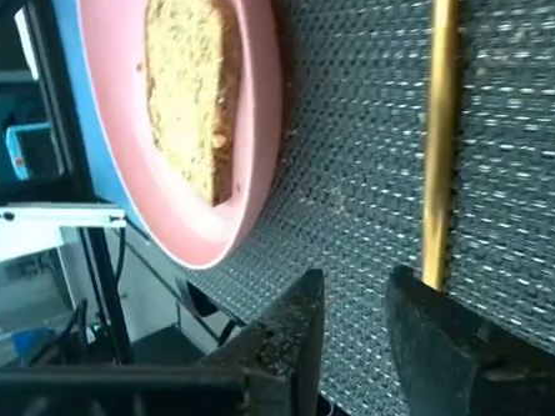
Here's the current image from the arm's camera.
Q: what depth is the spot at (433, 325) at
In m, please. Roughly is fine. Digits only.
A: 0.07
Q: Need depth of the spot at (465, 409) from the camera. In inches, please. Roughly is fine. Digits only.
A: 2
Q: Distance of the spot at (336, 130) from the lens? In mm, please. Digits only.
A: 146
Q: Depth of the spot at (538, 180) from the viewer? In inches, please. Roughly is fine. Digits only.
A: 4
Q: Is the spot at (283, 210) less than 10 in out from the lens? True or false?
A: true
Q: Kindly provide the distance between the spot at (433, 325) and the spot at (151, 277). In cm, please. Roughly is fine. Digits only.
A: 358
